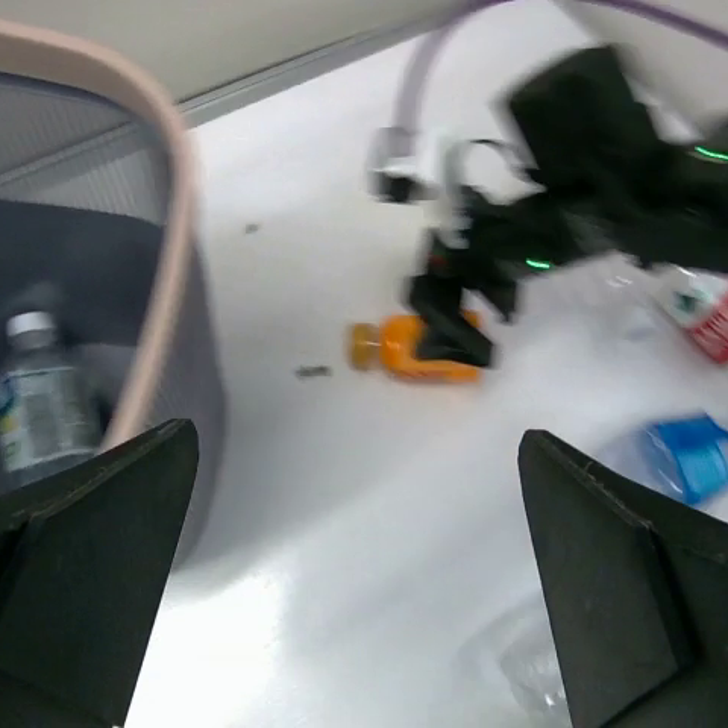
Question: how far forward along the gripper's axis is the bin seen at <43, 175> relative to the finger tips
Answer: 221 millimeters from the fingertips.

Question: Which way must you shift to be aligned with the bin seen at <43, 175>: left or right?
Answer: left

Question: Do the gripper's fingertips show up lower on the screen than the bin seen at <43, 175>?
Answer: Yes.

